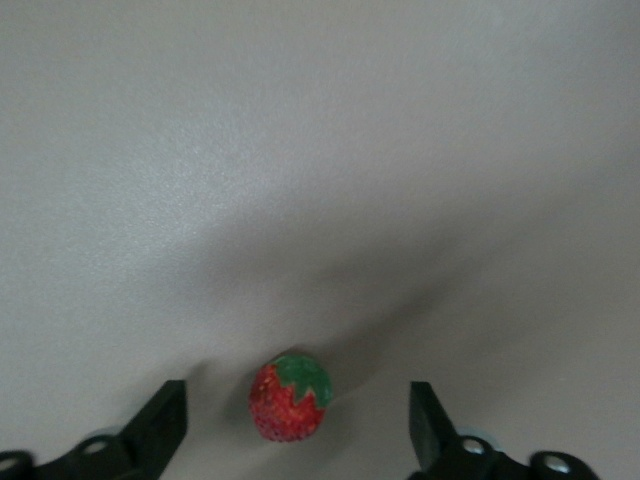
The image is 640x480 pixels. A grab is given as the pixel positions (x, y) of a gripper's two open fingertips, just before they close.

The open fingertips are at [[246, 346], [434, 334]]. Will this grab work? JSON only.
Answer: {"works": false, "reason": "slips"}

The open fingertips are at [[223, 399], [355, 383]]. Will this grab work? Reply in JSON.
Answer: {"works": true}

